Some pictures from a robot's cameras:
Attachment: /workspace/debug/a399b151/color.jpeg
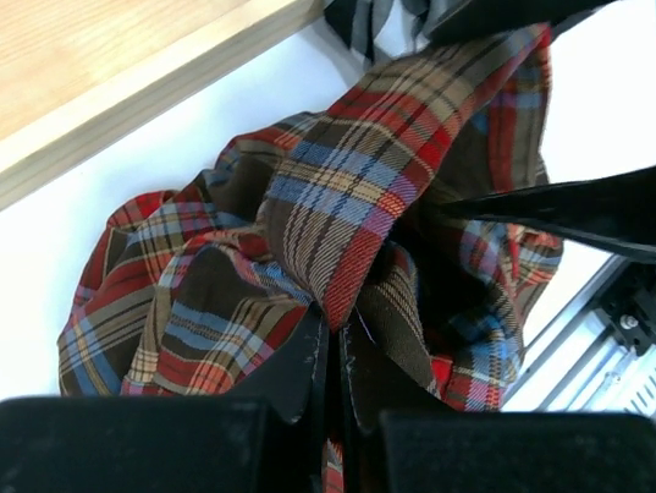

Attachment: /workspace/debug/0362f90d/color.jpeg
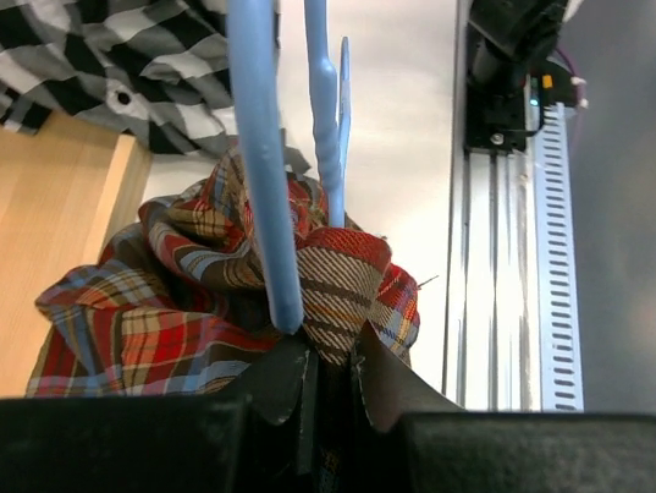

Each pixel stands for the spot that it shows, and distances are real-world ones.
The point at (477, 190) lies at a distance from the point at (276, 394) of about 483 mm.
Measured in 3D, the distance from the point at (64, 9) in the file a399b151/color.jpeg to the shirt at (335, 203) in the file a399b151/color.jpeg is 326 mm.
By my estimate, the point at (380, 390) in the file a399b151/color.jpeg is 80 mm from the camera.
